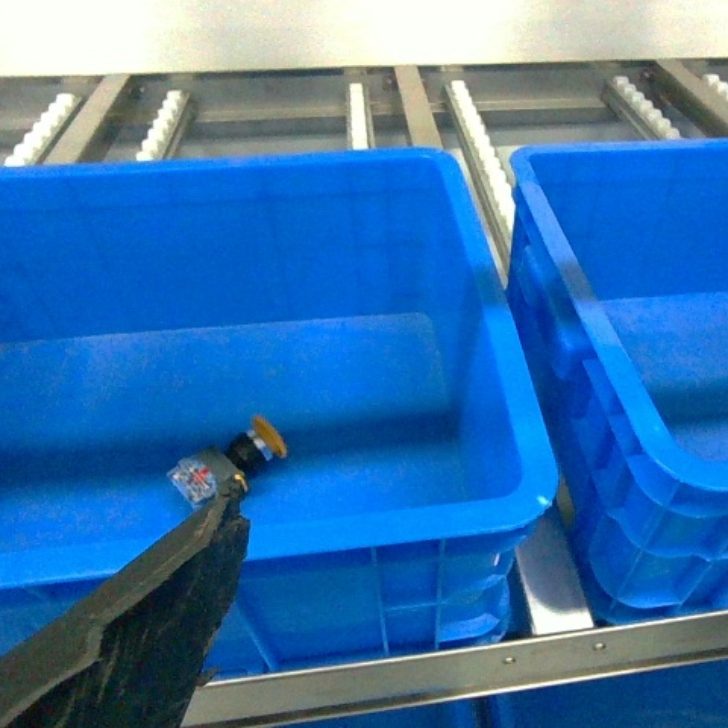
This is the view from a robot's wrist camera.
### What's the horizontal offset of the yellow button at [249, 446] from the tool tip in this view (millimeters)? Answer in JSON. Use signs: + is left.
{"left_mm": 149}

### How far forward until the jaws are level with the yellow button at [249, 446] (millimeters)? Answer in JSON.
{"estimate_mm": 274}

